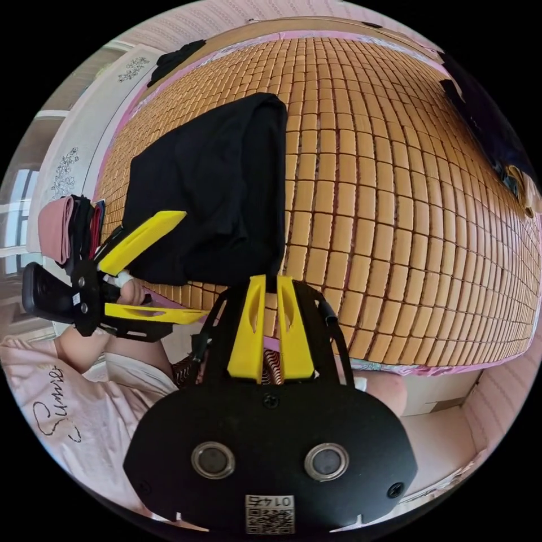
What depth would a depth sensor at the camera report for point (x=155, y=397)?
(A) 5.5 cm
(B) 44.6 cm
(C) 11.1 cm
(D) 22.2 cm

D

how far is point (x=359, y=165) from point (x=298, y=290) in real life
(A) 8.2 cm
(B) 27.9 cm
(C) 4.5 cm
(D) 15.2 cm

D

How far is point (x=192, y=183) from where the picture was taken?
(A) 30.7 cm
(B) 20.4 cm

B

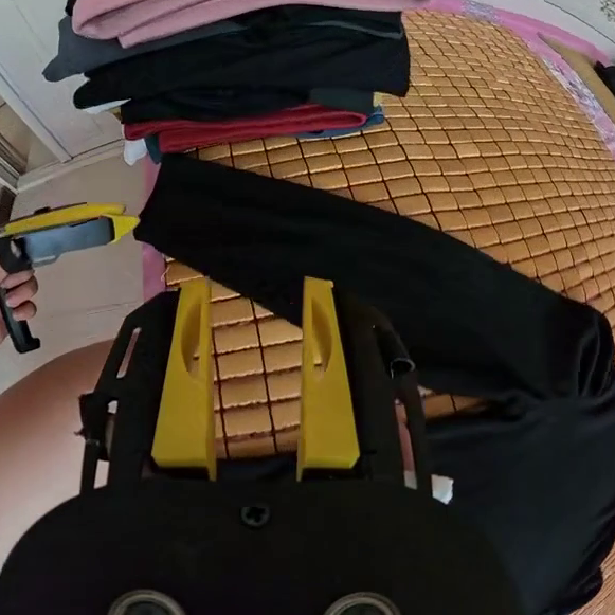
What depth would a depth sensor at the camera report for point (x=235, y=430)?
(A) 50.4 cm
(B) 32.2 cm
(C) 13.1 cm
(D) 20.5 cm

D

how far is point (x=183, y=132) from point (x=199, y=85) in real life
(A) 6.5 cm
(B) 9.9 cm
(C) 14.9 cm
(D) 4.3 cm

A

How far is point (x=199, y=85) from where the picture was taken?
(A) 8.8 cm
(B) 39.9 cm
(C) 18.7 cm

C

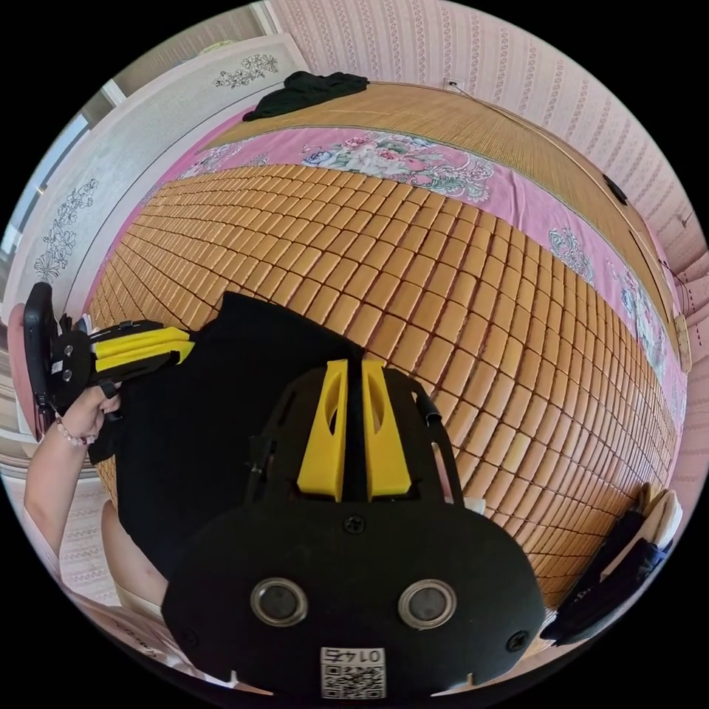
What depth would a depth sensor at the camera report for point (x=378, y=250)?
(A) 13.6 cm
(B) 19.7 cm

B

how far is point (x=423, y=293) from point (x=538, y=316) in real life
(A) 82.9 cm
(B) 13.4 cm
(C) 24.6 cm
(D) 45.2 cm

B

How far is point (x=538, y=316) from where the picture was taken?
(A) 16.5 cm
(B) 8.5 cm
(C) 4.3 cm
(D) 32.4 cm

A

